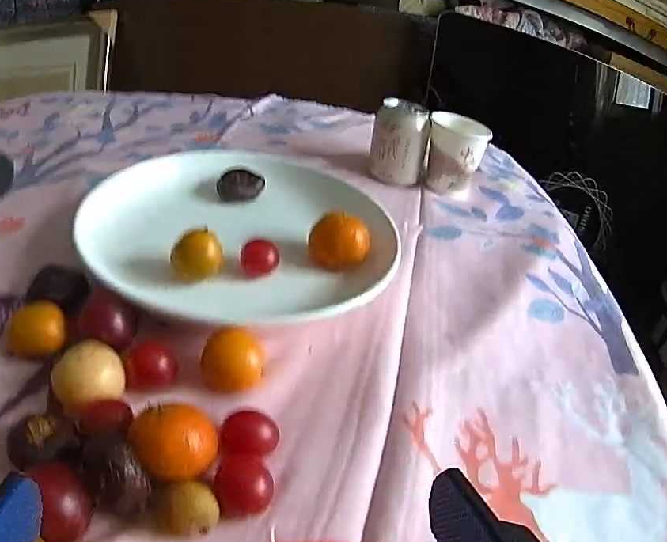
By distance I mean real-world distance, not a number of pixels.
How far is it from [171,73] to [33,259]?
1058 millimetres

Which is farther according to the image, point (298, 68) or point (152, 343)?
point (298, 68)

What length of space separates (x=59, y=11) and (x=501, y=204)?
140.8 centimetres

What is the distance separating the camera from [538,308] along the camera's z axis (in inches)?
15.51

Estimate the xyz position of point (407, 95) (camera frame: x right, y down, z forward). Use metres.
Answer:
(0.213, -0.476, 1.260)

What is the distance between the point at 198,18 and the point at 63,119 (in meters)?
0.733

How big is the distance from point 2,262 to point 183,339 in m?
0.187

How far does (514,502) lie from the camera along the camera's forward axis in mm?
246

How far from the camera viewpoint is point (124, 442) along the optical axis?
194mm

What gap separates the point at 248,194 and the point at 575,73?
1.098 m

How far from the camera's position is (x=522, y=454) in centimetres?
27.6

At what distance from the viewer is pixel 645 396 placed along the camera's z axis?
32.5cm

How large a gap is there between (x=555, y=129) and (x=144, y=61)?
1132 mm

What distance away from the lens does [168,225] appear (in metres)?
0.405

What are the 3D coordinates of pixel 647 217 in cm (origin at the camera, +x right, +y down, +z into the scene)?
(97.2, -19.4, 126.7)

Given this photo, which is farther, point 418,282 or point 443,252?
point 443,252

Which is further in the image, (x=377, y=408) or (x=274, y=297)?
(x=274, y=297)

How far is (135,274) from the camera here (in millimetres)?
338

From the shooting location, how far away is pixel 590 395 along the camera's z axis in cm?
32.5

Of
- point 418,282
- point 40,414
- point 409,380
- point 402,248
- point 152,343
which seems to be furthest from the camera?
point 402,248

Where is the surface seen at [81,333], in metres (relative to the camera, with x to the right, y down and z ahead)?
(-0.152, 0.036, 0.265)

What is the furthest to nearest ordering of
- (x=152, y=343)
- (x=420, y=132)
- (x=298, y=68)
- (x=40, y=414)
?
(x=298, y=68) > (x=420, y=132) > (x=152, y=343) > (x=40, y=414)

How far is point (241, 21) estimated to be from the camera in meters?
1.180
